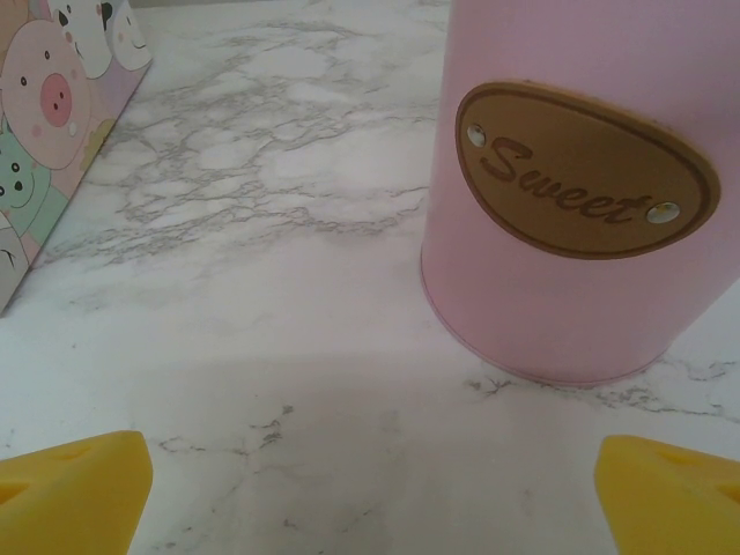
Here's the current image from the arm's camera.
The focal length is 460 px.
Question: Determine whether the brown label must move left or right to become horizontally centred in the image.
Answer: left

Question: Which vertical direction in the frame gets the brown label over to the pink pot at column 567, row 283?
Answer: down

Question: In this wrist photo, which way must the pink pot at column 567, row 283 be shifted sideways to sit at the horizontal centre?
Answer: left

